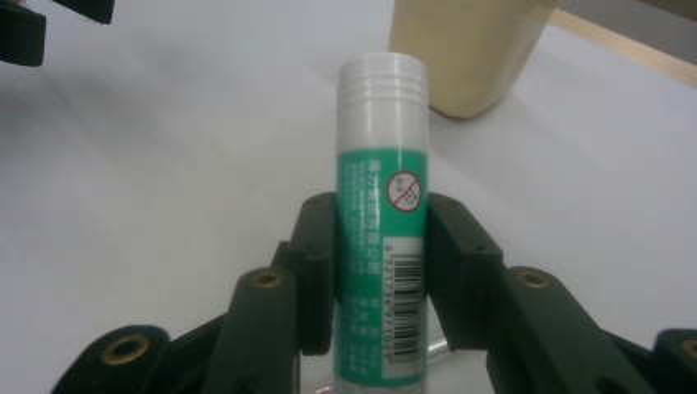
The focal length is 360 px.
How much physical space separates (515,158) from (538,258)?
0.250ft

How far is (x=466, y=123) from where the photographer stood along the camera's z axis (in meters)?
0.26

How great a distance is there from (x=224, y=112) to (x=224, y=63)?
0.06 m

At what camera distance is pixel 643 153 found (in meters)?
0.25

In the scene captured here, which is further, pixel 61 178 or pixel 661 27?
pixel 661 27

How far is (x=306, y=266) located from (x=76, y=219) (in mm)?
190

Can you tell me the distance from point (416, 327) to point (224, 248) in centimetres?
13.5

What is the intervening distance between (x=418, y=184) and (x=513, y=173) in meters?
0.18

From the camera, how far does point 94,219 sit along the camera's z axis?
192 millimetres

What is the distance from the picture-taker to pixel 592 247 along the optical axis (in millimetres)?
201

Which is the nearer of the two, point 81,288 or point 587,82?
point 81,288

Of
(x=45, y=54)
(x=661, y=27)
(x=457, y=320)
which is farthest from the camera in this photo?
(x=661, y=27)

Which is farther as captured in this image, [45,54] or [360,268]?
[45,54]

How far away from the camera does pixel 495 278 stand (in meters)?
0.07

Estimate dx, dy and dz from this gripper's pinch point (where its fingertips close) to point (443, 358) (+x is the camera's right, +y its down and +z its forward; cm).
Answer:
(3.4, 6.6, 4.7)

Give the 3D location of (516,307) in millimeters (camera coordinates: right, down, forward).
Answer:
(29, 19, 60)

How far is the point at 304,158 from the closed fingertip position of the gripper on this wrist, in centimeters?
12.6

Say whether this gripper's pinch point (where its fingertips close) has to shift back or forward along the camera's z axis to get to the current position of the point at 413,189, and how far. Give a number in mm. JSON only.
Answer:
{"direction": "back", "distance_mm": 36}

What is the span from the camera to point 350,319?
0.258ft

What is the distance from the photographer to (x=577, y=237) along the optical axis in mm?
205

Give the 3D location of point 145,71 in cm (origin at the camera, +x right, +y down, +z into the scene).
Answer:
(-15.6, -9.7, 27.3)

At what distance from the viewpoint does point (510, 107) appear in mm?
275

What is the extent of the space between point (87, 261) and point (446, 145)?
21.9 cm

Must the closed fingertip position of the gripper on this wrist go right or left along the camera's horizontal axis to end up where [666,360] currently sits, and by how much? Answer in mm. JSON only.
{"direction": "right", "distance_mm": 39}

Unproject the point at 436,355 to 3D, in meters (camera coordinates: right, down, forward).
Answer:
(0.040, 0.071, 0.160)

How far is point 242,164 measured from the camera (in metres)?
0.22

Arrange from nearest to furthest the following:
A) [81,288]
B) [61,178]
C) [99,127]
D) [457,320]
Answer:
1. [457,320]
2. [81,288]
3. [61,178]
4. [99,127]
